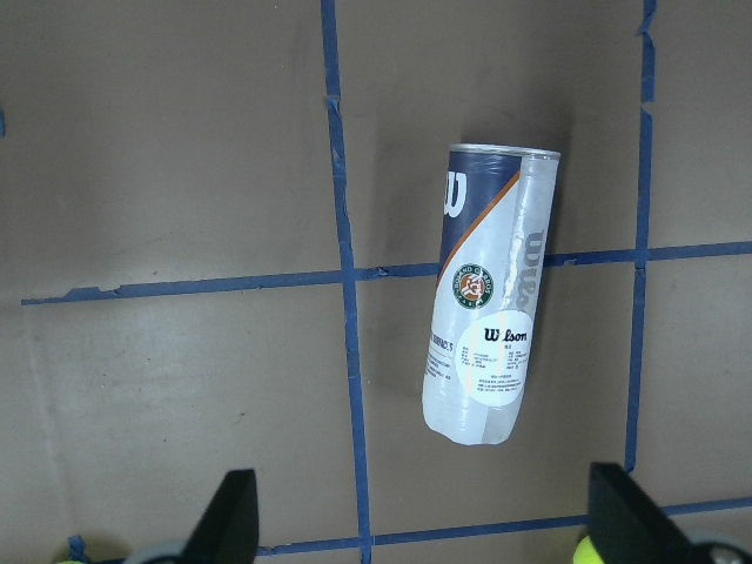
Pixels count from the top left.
The real-world width of the can is close to 7 cm.
At full length, the can measures close to 21 cm.
